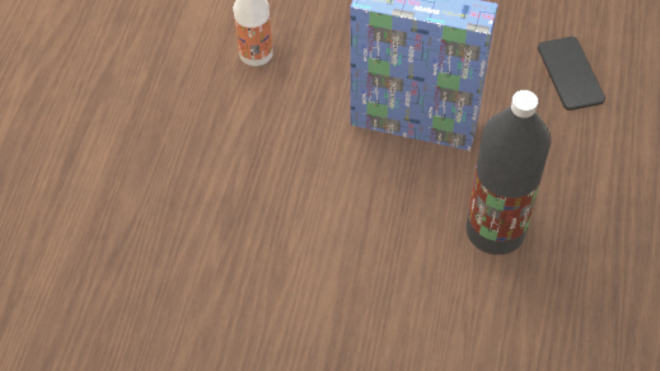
Prompt: Estimate, in the real 3D scene, the distance from the bottle at (508,177) to the phone at (571,73). Give it in metres. Round it.
Response: 0.4 m.

Prompt: which is deeper the bottle at (508,177) or the phone at (571,73)
Response: The phone.

Prompt: Distance of the box at (419,62) from the lens? Give it in metres. Round it.
Response: 1.5 m.

Prompt: Please determine how far apart pixel (472,197) and the box at (419,62) are. Give it in metres. Round it.
Response: 0.2 m.

Prompt: Pixel (425,43) or pixel (260,99), farther from camera?
Response: Pixel (260,99).

